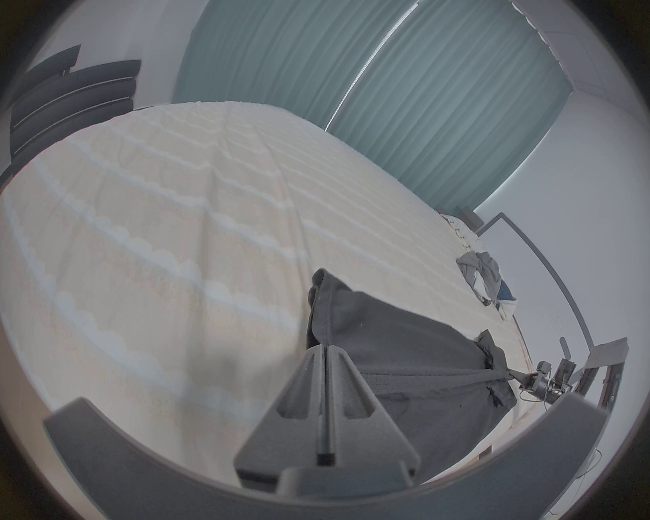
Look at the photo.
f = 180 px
From where this photo was taken, how far away is point [360, 128]? Say it as you would aloud.
=> One hundred twenty-one centimetres
Estimate depth: point [362, 166]. Say it as you would aloud.
=> Seventy-four centimetres
Using depth, how far is point [414, 187] from point [464, 243]? Say it as you would aloud.
=> Seventy-six centimetres
What depth does the camera see point [173, 204] at? Say it as you would aloud.
=> Fifteen centimetres
closest to cam between point [464, 243] and point [359, 173]?
=> Point [359, 173]
How far does point [300, 274] lie from the point of view of this shot? Say it as you would aloud.
=> Nineteen centimetres
